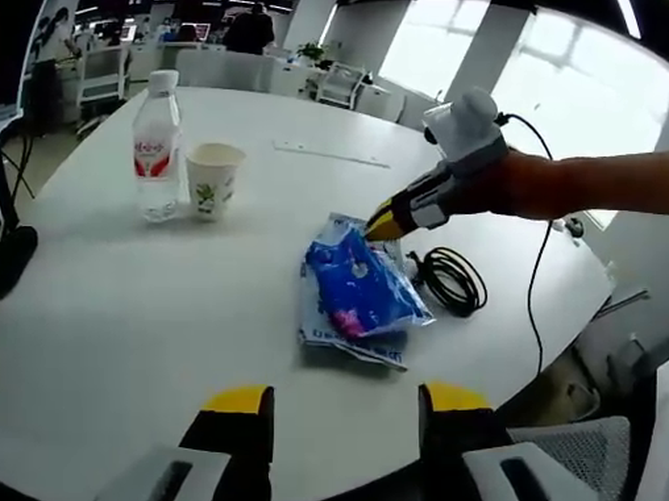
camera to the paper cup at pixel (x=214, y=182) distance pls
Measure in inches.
Approximately 10.5 in.
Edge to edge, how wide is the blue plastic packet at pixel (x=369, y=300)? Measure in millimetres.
Approximately 85 mm.
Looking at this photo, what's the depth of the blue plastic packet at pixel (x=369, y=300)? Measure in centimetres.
Approximately 26.3 cm.
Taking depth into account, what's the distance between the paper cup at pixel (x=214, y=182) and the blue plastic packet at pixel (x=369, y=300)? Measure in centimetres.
Approximately 20.6 cm.
